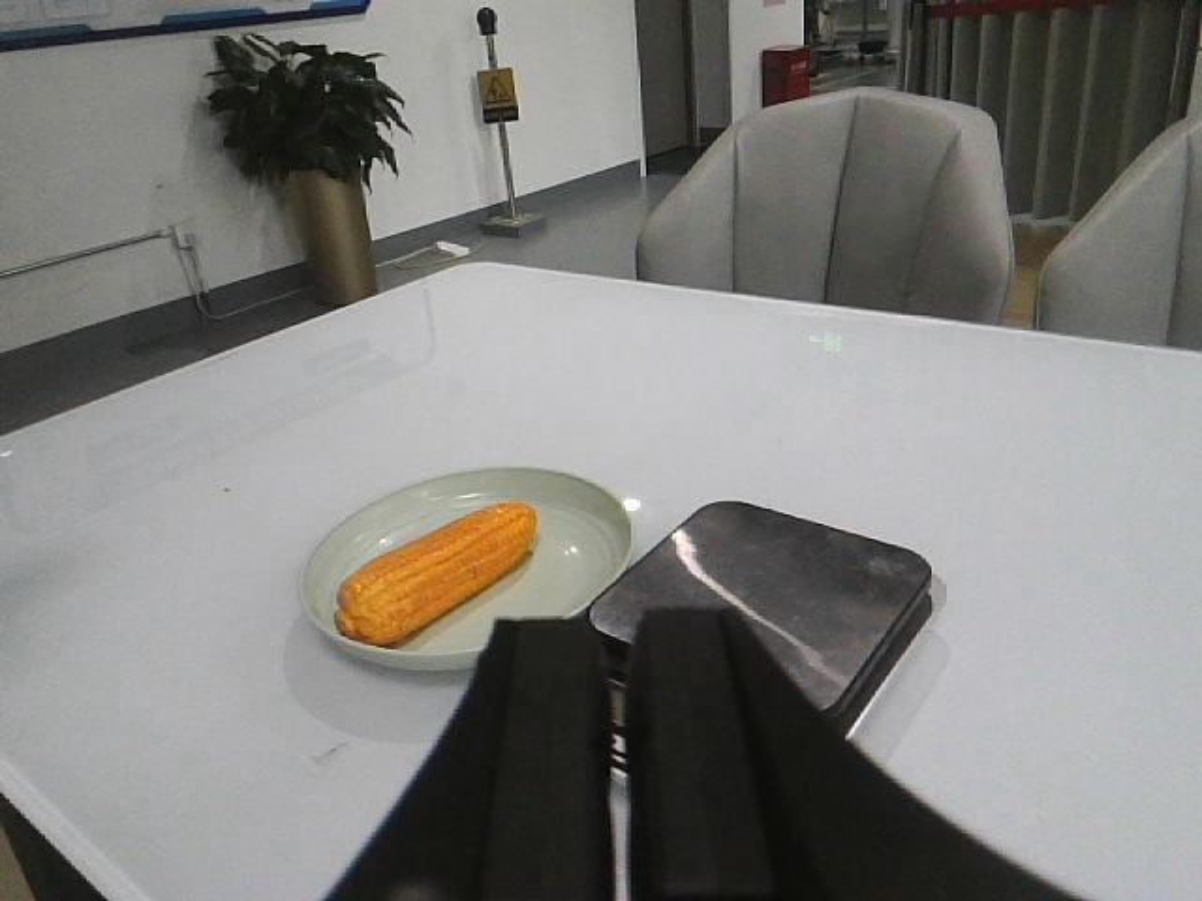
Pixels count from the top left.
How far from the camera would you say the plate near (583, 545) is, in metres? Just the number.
0.576

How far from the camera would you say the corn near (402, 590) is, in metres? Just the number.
0.498

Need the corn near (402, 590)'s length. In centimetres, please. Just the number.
13.3

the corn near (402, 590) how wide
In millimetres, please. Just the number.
42

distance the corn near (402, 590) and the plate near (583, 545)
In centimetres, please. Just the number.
12.4

